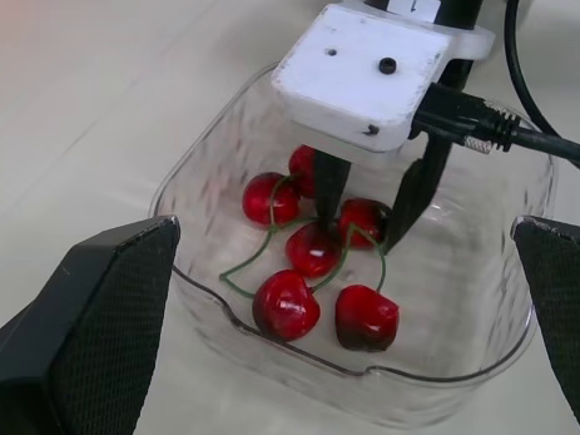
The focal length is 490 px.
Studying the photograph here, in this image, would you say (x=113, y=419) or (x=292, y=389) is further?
(x=292, y=389)

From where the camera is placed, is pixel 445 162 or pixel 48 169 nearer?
pixel 445 162

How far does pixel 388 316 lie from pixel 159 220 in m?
0.16

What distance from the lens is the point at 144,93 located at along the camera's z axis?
13.78 inches

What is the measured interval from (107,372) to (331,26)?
0.443 ft

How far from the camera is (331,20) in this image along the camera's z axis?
0.546 ft

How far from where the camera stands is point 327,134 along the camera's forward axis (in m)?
0.15

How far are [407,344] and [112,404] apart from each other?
191 mm

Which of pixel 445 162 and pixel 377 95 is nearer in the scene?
pixel 377 95

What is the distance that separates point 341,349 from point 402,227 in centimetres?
6.6

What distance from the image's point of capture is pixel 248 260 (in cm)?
26.6

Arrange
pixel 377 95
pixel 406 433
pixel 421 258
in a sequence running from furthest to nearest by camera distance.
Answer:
pixel 421 258 → pixel 406 433 → pixel 377 95

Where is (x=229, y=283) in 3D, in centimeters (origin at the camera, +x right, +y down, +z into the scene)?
(-3.1, 3.4, 25.6)

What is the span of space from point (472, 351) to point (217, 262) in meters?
0.14

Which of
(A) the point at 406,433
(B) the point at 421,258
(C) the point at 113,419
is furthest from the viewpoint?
(B) the point at 421,258

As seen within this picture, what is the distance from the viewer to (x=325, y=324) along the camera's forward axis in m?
0.24

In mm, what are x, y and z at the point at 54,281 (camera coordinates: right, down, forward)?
(-32, 9, 69)

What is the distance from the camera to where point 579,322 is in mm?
79

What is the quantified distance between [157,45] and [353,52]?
0.894 ft

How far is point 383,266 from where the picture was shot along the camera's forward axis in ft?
0.87

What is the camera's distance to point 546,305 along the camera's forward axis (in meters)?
0.09

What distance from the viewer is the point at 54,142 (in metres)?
0.32

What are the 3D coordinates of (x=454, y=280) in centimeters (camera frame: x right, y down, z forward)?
(8.8, 3.3, 26.2)
